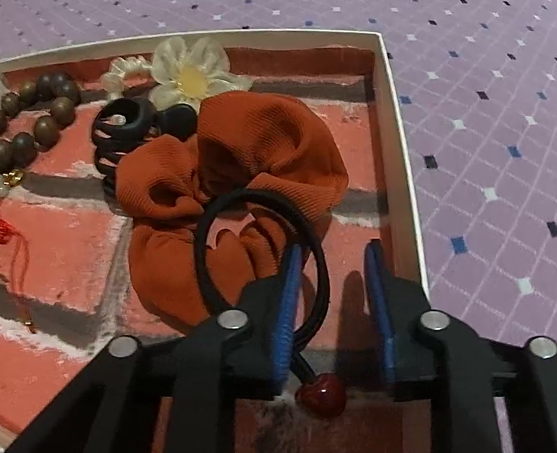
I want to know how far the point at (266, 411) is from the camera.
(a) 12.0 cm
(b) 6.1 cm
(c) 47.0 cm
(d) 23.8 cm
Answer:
a
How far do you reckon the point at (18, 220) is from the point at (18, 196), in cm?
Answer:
2.0 cm.
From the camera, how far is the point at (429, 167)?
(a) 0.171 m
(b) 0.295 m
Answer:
a
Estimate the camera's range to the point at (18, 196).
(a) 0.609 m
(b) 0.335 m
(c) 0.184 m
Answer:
c
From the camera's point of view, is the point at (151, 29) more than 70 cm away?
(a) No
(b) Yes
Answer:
a
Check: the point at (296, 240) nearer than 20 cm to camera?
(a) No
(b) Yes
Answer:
b
